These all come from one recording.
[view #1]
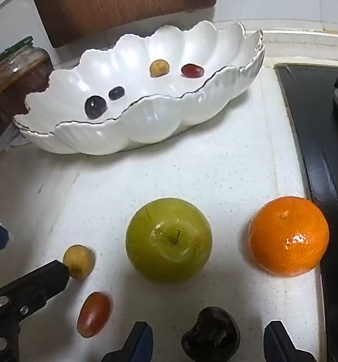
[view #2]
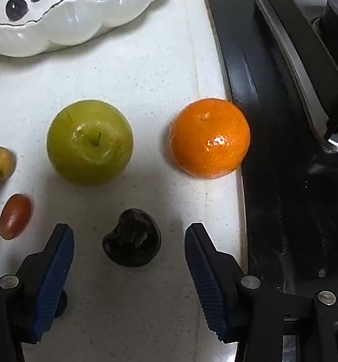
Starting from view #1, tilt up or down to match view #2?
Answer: down
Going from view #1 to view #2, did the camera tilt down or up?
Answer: down
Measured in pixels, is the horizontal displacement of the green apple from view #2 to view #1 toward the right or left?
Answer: right
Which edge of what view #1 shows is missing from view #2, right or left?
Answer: left
